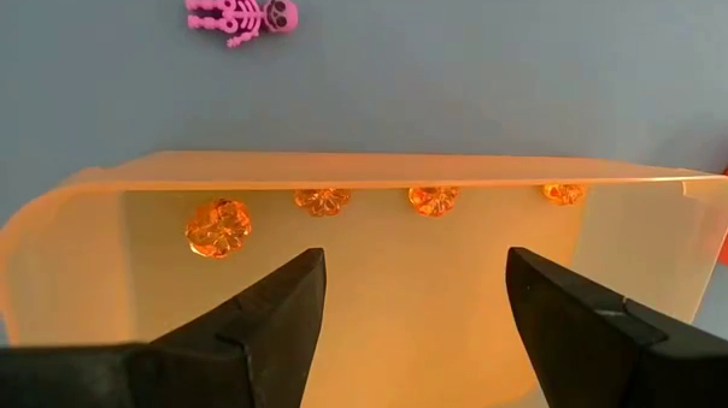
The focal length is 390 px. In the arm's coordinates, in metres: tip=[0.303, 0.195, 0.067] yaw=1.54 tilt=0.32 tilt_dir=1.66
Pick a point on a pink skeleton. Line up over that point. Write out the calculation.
Pink skeleton: at (229, 13)
Spot straight below the gripper: (357, 193)
Gap right in the picture ≈ -0.045 m
Gap up in the picture ≈ 0.070 m
Picture right, in the arm's axes = (cos(yaw), sin(yaw)) = (cos(1.54), sin(1.54)) = (0.031, 1.000)
Picture up, in the arm's axes = (-sin(yaw), cos(yaw)) = (-1.000, 0.031)
Move = gap right · picture right + gap up · picture up = -0.045 · (0.031, 1.000) + 0.070 · (-1.000, 0.031) = (-0.071, -0.043) m
Goal = tip + move = (0.303, 0.195) + (-0.071, -0.043) = (0.232, 0.152) m
Length of the move = √((-0.071)² + (-0.043)²) = 0.083 m
Already lined up (within 0.02 m)? 0.083 ≥ 0.02, so no
